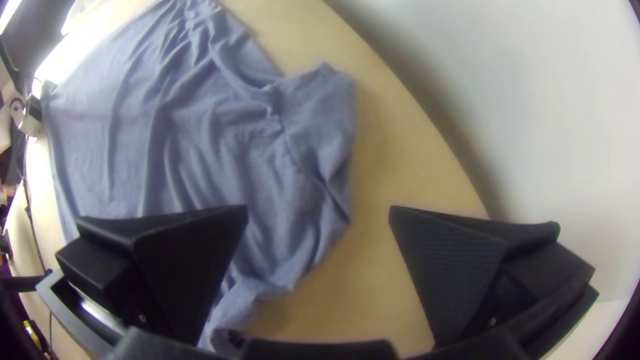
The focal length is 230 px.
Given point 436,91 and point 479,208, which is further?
point 436,91

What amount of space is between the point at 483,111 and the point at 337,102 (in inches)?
12.88

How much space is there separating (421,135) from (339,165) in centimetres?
14.1

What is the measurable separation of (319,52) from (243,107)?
141 millimetres

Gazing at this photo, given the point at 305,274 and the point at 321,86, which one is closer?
the point at 305,274

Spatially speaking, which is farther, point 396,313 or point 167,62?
point 167,62

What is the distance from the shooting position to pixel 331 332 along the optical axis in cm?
21.4

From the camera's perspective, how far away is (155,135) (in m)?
0.242

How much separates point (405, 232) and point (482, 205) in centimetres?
30.6

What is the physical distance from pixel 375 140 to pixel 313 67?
0.134m

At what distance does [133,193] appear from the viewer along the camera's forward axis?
21.4cm

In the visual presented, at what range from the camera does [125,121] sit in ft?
0.785

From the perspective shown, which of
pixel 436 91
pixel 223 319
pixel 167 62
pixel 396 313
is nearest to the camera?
pixel 223 319

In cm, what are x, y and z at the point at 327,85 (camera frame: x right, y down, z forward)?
(0.9, -9.2, 30.3)

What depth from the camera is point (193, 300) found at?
5.7 cm

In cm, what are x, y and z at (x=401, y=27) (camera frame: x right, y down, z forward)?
(18.5, -28.8, 44.3)

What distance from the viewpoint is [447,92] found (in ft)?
1.449

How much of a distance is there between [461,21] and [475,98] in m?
0.160

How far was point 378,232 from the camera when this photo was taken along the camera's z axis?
259mm

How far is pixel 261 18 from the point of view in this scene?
0.323 metres

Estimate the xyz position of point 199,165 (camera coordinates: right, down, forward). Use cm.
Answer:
(-14.3, 1.4, 24.5)

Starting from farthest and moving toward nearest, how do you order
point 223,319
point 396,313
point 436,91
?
point 436,91 > point 396,313 > point 223,319

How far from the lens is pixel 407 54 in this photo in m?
0.480
